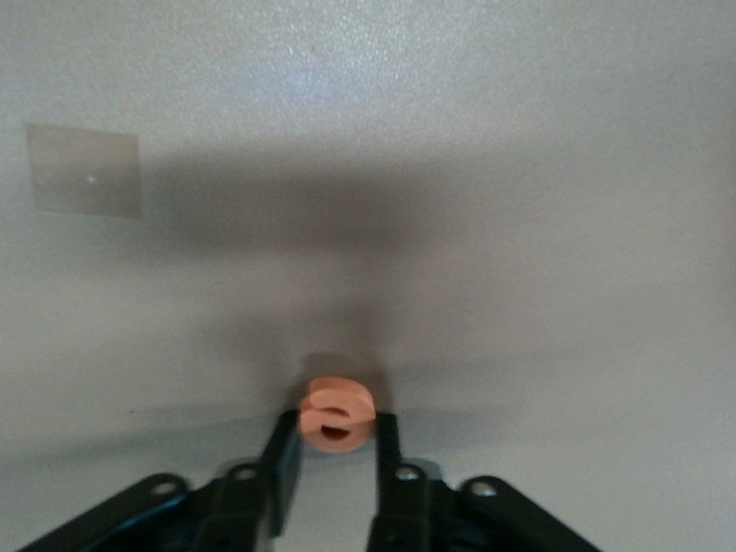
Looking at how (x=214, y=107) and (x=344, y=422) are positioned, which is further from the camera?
(x=344, y=422)

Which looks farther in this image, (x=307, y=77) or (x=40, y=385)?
(x=40, y=385)

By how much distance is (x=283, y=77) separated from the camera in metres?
0.122

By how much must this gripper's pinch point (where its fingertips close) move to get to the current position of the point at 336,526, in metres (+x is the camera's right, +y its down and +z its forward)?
(-0.003, 0.038, 0.010)

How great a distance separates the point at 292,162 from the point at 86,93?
5.8 centimetres

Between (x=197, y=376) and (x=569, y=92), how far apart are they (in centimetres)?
14.6

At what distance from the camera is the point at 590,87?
127 mm

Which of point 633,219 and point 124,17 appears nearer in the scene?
point 124,17

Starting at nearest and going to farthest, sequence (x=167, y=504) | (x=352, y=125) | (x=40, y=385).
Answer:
1. (x=167, y=504)
2. (x=352, y=125)
3. (x=40, y=385)

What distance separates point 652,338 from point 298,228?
128mm

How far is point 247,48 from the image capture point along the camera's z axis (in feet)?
0.390

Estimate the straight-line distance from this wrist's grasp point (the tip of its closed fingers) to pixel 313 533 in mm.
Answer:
44

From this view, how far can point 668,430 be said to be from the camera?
0.552 ft

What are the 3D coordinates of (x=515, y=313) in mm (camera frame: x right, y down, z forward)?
(48, 12, 149)

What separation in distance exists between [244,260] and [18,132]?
0.070m

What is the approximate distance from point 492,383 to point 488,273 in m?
0.041

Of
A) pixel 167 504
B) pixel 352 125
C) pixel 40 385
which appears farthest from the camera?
pixel 40 385

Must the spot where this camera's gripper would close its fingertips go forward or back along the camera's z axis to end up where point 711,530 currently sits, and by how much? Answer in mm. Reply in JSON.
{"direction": "forward", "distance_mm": 22}

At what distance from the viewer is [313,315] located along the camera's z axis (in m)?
0.145

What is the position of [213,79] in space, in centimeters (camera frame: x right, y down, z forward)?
(-4.3, -5.4, 12.1)

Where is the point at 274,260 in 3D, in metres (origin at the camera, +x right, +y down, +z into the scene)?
(-0.030, -0.005, 0.138)

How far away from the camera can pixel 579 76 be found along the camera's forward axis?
126mm

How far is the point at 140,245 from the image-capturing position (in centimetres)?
13.4

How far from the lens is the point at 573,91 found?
12.7 cm

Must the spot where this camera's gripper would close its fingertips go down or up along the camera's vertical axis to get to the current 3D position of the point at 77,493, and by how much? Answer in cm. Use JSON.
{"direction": "down", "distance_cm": 2.0}

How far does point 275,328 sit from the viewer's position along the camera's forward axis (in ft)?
0.477

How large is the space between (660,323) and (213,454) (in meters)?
0.165
